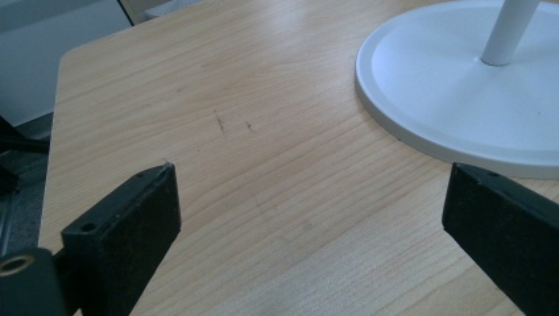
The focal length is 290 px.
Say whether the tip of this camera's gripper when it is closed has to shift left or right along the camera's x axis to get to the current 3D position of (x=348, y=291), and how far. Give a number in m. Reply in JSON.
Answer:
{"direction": "right", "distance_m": 0.026}

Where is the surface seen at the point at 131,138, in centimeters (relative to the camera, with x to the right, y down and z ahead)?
(-13.1, -1.7, 25.2)

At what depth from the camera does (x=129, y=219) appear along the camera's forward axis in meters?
0.069

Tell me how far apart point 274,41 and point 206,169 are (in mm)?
177

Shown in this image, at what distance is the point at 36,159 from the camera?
1.231 metres

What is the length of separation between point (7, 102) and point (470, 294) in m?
1.620

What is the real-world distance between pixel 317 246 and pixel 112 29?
1.383 meters

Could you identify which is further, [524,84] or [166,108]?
[166,108]

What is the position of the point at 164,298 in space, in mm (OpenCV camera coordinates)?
(-65, 79, 159)

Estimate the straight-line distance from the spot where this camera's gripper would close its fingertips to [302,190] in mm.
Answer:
77

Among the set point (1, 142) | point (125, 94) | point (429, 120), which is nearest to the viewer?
point (429, 120)

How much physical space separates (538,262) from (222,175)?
17.6cm

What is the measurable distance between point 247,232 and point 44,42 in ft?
4.536

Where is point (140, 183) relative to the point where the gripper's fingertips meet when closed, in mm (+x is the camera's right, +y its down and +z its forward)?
(-49, 0, -32)

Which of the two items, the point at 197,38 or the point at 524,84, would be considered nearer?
the point at 524,84

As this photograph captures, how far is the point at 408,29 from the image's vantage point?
0.267 meters

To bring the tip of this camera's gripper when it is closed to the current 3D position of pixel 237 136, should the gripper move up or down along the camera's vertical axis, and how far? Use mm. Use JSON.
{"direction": "up", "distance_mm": 25}

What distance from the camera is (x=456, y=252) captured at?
148 millimetres

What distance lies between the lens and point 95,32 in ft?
3.816

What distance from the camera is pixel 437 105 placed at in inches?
7.92

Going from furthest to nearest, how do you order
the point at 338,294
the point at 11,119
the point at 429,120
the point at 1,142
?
1. the point at 11,119
2. the point at 1,142
3. the point at 429,120
4. the point at 338,294

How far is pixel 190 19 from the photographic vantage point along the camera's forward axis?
0.394 meters

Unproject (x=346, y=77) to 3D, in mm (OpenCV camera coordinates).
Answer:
(59, -73, 256)

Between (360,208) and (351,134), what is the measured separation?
61 mm

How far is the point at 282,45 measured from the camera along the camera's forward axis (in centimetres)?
30.7

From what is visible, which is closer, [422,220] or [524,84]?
[422,220]

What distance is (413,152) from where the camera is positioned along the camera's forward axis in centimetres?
19.3
